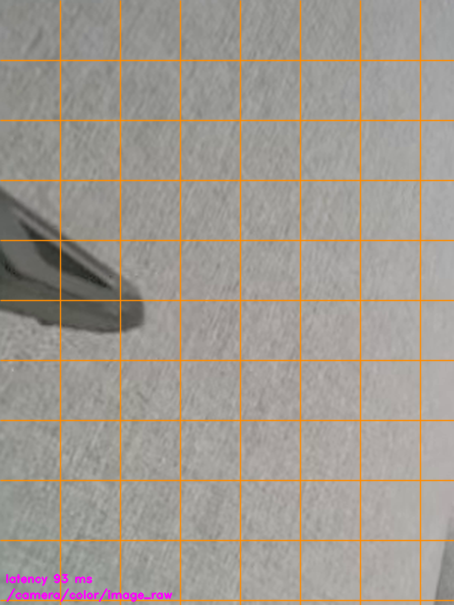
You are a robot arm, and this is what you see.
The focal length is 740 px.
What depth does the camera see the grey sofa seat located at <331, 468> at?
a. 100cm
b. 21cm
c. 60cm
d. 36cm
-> b.
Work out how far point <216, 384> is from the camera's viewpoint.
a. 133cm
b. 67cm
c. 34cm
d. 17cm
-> d.
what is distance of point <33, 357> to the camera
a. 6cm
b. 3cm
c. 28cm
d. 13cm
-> d.
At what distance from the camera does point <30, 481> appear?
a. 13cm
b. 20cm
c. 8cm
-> a.
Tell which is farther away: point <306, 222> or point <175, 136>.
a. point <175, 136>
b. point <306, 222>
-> b.
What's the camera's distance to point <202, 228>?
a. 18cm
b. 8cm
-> a.
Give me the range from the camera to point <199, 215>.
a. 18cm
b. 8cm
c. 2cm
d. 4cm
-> a.
